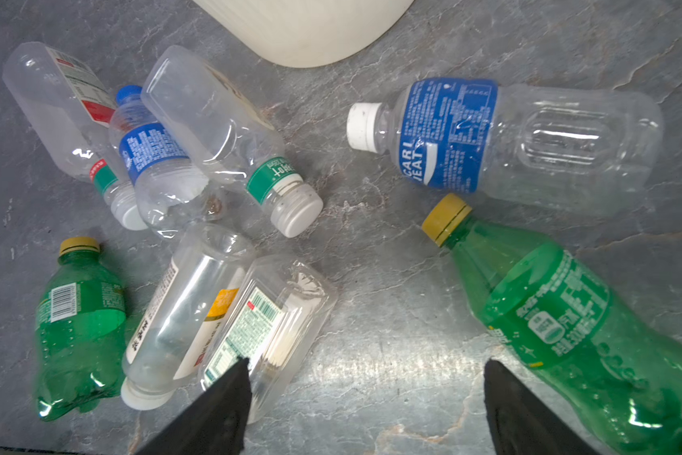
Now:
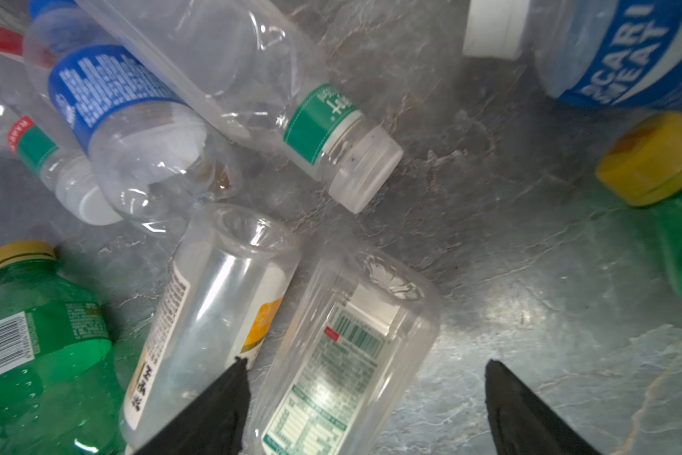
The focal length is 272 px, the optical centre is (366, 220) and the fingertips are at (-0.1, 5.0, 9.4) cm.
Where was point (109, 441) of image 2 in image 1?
[112, 381]
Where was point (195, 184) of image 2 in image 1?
[193, 209]
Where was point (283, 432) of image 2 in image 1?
[217, 367]
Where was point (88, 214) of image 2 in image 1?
[127, 222]
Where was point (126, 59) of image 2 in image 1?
[165, 132]
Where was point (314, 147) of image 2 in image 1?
[262, 194]
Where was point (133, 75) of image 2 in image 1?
[168, 142]
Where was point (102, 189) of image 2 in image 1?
[138, 207]
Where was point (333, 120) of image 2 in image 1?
[274, 179]
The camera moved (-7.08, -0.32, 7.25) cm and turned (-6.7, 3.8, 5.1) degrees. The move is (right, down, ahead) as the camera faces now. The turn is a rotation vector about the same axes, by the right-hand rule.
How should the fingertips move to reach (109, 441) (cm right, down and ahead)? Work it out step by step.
Same point in image 1: (112, 381)
Lens distortion: small
With the camera's turn undone = (112, 381) rotated by (6.7, -3.8, -5.1) degrees = (109, 371)
Shift in y = 371 - 441 = -70 px
Pixels from centre = 371 - 220 = 151 px
Depth = (focal length · move down - pixels from centre · move ahead) / shift = (272 · (-0.32) - 151 · 7.25) / (-70) = (-87.04 - 1094.75) / (-70) = -1181.79 / (-70) = 16.9 cm
Right of the camera ≈ -16.1 cm
Down from the camera ≈ 12.8 cm
From the fingertips = (right, down, depth) - fingertips = (-16.1, 12.8, 16.9) - (-0.1, 5.0, 9.4) = (-16.0, 7.8, 7.5) cm
Would the fingertips close on that exact spot? no
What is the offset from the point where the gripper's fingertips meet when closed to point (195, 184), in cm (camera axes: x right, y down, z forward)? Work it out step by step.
Same point in image 1: (193, 209)
Lens distortion: small
With the camera's turn undone = (193, 209) rotated by (6.7, -3.8, -5.1) degrees = (163, 193)
Shift in x = 163 - 195 = -32 px
Pixels from centre = 163 - 366 = -203 px
Depth = (focal length · move right - pixels from centre · move ahead) / shift = (272 · (-7.08) - (-203) · 7.25) / (-32) = (-1925.76 - (-1471.75)) / (-32) = -454.01 / (-32) = 14.2 cm
Right of the camera = (x - centre x) · depth / focal length = (195 - 366) · 14.2 / 272 = -8.9 cm
Down from the camera = (y - centre y) · depth / focal length = (184 - 220) · 14.2 / 272 = -1.9 cm
From the fingertips = (right, down, depth) - fingertips = (-8.9, -1.9, 14.2) - (-0.1, 5.0, 9.4) = (-8.8, -6.9, 4.8) cm
Would the fingertips close on that exact spot? no
